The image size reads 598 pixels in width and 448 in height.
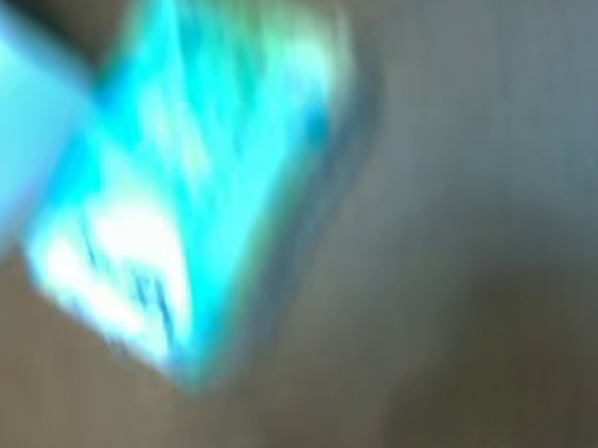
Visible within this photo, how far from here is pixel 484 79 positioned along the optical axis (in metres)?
0.168

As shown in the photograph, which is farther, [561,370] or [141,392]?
[141,392]

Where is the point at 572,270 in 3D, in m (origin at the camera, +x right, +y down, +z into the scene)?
(0.052, 0.009, 0.162)

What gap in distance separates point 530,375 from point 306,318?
0.151ft

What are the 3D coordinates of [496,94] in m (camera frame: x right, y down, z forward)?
(0.039, -0.027, 0.167)

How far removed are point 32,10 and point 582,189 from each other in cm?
13.8

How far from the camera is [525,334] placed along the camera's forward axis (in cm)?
16.4

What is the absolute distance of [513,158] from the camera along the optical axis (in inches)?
6.54

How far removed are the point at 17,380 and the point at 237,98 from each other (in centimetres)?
9.4

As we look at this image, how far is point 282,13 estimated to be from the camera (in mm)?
179

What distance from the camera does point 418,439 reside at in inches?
6.60

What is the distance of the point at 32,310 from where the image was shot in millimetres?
192

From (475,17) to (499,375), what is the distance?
7.3cm

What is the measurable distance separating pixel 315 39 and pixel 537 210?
0.195 feet

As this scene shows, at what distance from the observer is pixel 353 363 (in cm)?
17.1

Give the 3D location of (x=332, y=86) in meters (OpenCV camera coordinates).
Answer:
(0.007, -0.030, 0.174)

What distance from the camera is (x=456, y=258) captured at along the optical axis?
0.168 m

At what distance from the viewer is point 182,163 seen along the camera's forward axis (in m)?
0.164

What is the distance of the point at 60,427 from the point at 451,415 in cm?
9.4
